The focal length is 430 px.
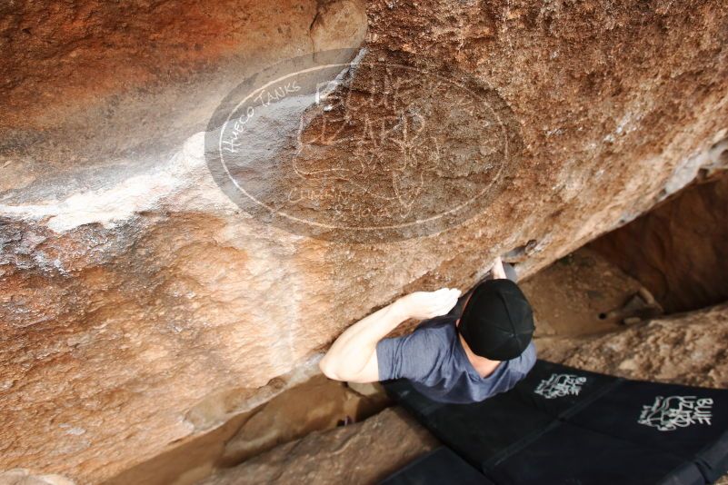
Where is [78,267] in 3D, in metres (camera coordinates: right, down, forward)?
(-0.50, 0.04, 0.77)

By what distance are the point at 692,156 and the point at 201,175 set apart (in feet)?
5.63

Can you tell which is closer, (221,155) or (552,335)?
(221,155)

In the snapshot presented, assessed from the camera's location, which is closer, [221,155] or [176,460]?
[221,155]

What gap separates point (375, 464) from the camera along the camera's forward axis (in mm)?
1438

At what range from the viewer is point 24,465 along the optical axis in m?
1.05

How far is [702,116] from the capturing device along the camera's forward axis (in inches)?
50.1

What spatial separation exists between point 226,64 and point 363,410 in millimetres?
1444

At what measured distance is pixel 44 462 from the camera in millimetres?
1077

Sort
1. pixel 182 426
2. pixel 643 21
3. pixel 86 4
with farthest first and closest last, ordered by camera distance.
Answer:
pixel 182 426, pixel 643 21, pixel 86 4

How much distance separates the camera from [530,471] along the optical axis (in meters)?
1.32

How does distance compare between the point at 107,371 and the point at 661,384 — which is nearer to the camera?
the point at 107,371

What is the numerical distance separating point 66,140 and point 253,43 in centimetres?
35

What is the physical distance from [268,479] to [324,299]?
2.28 ft

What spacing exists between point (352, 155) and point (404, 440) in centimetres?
114

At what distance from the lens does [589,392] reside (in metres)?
1.53

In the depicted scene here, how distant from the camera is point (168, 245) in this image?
818mm

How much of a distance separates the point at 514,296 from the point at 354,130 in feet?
1.93

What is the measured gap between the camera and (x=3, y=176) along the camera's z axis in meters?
0.69

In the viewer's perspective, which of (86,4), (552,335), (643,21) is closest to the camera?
(86,4)

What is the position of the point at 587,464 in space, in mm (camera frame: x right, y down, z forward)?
(648, 644, 1259)

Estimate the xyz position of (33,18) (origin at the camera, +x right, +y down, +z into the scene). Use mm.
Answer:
(-474, -321, 623)

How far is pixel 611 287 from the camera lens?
2.72 meters
